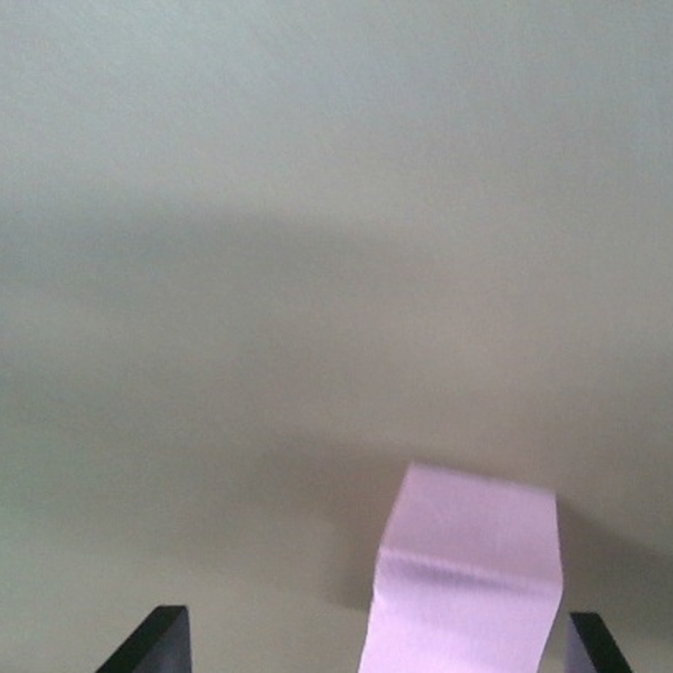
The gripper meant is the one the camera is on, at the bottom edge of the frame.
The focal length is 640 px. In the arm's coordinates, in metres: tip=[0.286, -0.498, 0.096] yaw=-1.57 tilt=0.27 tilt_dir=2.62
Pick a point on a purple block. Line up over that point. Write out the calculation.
Purple block: pixel (467, 578)
Going straight down, the gripper lands at: (405, 552)
Error right in the picture ≈ 0.020 m
Error up in the picture ≈ -0.006 m
Picture right, in the arm's axes = (cos(yaw), sin(yaw)) = (cos(-1.57), sin(-1.57)) = (0.001, -1.000)
Picture up, in the arm's axes = (-sin(yaw), cos(yaw)) = (1.000, 0.001)
Move = error right · picture right + error up · picture up = 0.020 · (0.001, -1.000) + (-0.006) · (1.000, 0.001) = (-0.006, -0.020) m
Target = tip + move = (0.286, -0.498) + (-0.006, -0.020) = (0.280, -0.518) m
Length of the move = √((-0.006)² + (-0.020)²) = 0.021 m
Lined up to begin with (within 0.02 m)? 0.021 ≥ 0.02, so no
